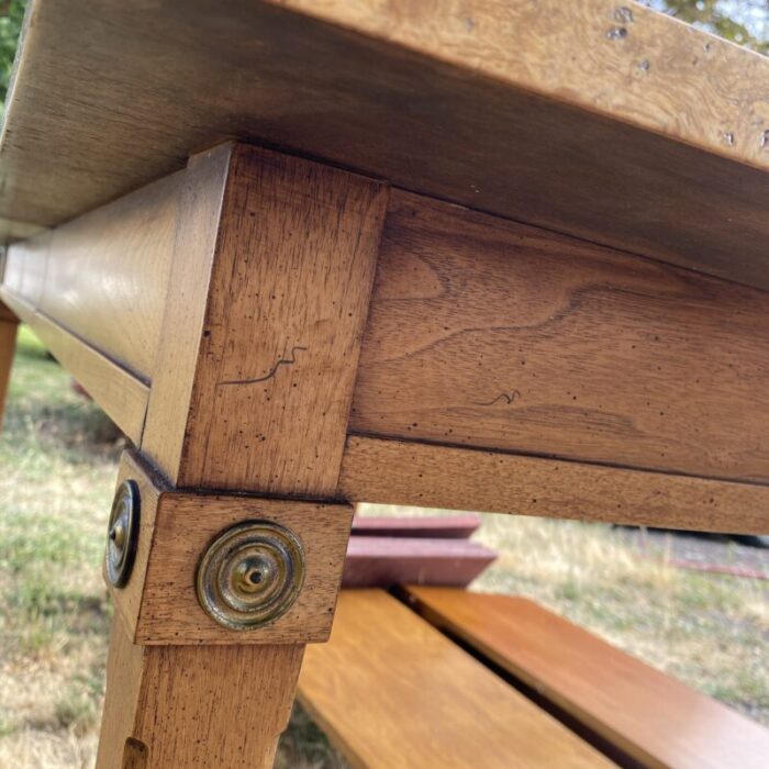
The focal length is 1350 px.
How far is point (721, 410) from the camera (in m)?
0.493
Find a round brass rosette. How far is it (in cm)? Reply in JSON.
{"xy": [251, 575], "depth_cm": 40.4}
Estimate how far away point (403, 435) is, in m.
0.434
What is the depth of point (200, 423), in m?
0.398
